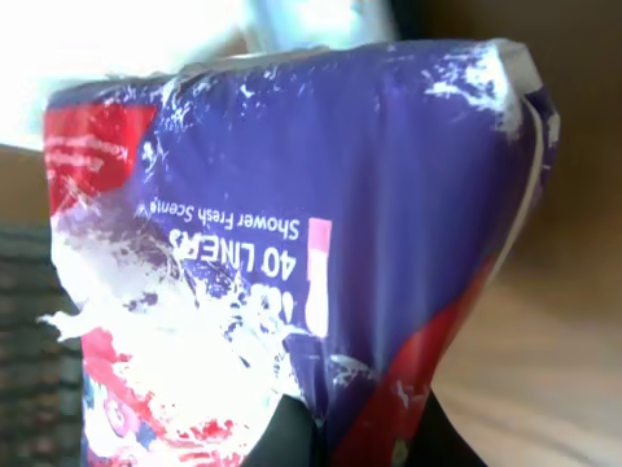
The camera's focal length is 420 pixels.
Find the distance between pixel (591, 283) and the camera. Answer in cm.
Roughly 16 cm from the viewpoint.

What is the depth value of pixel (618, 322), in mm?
I'd estimate 156 mm.

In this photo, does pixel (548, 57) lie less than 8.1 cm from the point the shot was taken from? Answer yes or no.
No.

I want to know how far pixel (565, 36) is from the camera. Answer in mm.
Roughly 176 mm from the viewpoint.

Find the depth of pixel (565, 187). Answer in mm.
It's about 173 mm away.

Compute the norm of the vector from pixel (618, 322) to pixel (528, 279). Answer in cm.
Estimated: 4 cm.

